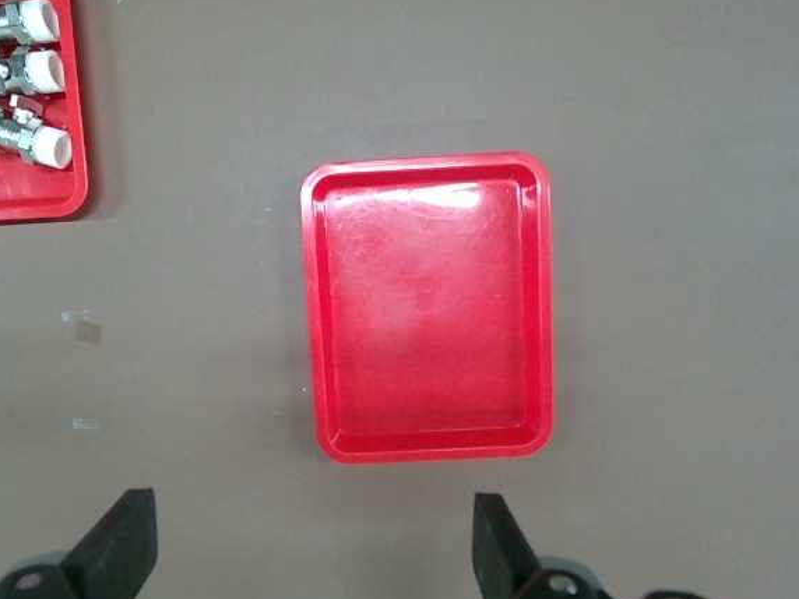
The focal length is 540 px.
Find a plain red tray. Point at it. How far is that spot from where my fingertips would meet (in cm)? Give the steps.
Where the fingertips would meet: pixel (319, 504), depth: about 16.4 cm
Plain red tray: pixel (428, 250), depth: about 60.6 cm
Ahead = object depth - fingertip depth = 60.6 - 16.4 = 44.2 cm
Right of the fingertips: about 9.2 cm
Down from the fingertips: about -12.4 cm
Straight-line distance = sqrt(ahead^2 + right^2 + down^2) = sqrt(44.2^2 + 9.2^2 + (-12.4)^2) = 46.8 cm
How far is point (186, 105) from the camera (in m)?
0.598
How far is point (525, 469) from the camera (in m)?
0.634
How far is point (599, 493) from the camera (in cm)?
63.5
